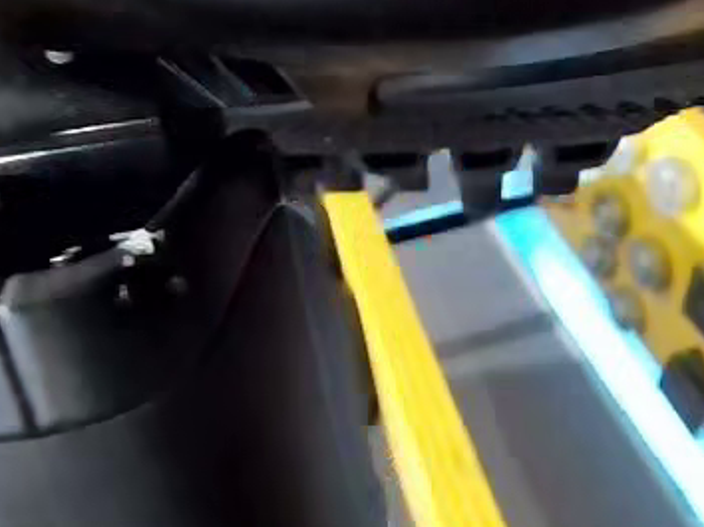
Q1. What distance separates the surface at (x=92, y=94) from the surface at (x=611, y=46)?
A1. 55 millimetres

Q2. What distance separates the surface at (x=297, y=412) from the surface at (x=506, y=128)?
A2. 42 millimetres

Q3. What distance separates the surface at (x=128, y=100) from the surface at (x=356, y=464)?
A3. 53 millimetres

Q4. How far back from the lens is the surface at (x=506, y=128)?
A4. 72 millimetres

